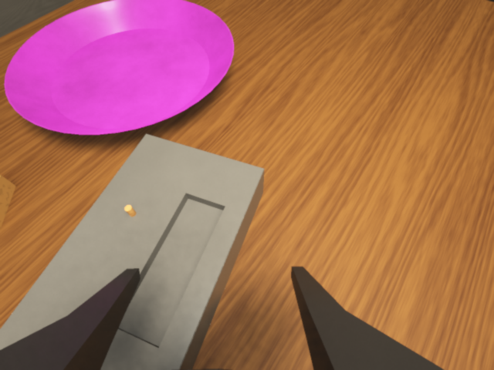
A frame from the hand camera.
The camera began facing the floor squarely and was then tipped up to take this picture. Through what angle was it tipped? Approx. 32 deg.
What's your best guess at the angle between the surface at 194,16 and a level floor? Approx. 41 deg.
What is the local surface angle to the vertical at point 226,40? Approx. 47 deg.
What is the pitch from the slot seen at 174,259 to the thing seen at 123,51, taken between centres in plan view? Approx. 10 inches.
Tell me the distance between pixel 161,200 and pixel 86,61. Approx. 10 inches.
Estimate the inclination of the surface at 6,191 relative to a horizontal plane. Approx. 90 deg.
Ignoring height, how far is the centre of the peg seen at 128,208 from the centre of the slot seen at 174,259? Approx. 2 inches.
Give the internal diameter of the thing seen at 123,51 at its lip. Approx. 9 inches.
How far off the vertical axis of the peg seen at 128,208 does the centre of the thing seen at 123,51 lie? Approx. 8 inches.
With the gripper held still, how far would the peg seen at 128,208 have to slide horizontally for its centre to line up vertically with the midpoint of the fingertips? Approx. 3 inches.
